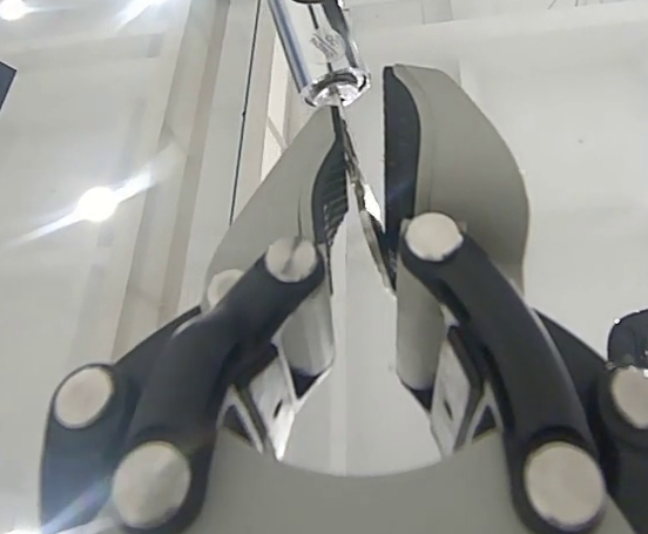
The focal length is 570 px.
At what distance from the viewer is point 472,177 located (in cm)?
9.8

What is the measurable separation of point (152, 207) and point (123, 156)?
1.509ft

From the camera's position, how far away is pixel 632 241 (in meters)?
3.490

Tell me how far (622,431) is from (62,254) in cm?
456.2

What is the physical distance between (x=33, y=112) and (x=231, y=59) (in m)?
1.662

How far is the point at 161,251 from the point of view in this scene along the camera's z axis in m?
4.526

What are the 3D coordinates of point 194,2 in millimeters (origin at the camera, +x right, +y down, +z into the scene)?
(-1173, -2325, 4762)

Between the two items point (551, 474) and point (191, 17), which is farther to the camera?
point (191, 17)

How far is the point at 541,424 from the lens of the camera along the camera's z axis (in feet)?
0.229

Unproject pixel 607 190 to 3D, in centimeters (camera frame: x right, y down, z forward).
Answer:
(182.1, -46.2, 357.2)

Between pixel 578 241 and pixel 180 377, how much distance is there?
3873 millimetres

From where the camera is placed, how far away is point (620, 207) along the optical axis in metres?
3.535

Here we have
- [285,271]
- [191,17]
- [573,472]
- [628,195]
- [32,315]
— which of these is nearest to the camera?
[573,472]

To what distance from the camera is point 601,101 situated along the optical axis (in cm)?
364.9

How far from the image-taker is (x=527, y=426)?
7.0 centimetres

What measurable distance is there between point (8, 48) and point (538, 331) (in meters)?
5.127

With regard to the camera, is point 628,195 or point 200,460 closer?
point 200,460

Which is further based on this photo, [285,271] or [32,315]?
[32,315]

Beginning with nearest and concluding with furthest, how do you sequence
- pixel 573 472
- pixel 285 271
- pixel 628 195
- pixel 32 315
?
pixel 573 472
pixel 285 271
pixel 628 195
pixel 32 315

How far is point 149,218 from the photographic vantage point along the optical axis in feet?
14.662

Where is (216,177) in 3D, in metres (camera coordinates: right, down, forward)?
(-0.862, -0.712, 4.662)

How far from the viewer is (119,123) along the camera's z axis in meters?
4.454

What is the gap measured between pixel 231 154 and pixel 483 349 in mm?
4734
